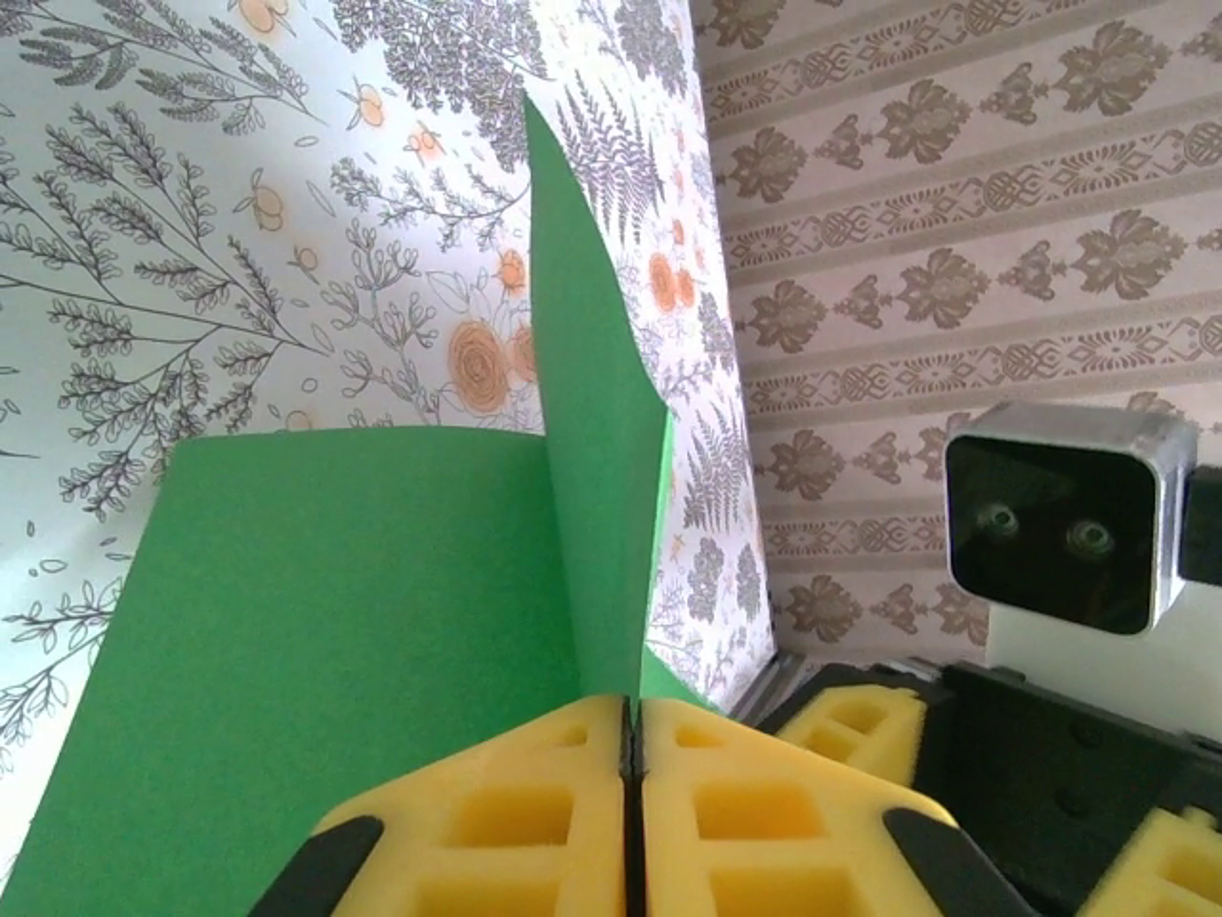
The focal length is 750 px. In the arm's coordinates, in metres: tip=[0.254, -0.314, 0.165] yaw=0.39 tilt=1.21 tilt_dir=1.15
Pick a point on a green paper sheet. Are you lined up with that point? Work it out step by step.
Green paper sheet: pixel (354, 602)
Where the gripper would land if it went straight down: (113, 706)
Offset right in the image ≈ 0.030 m
Offset up in the image ≈ 0.020 m
Image right, in the arm's axes = (cos(yaw), sin(yaw)) = (cos(0.39), sin(0.39)) = (0.925, 0.380)
Image up, in the arm's axes = (-sin(yaw), cos(yaw)) = (-0.380, 0.925)
Move = offset right × image right + offset up × image up = 0.030 × (0.925, 0.380) + 0.020 × (-0.380, 0.925) = (0.020, 0.030) m
Goal = tip + move = (0.254, -0.314) + (0.020, 0.030) = (0.274, -0.284) m
Distance to move = √(0.020² + 0.030²) = 0.036 m
Lined up (within 0.02 m)? 0.036 ≥ 0.02, so no
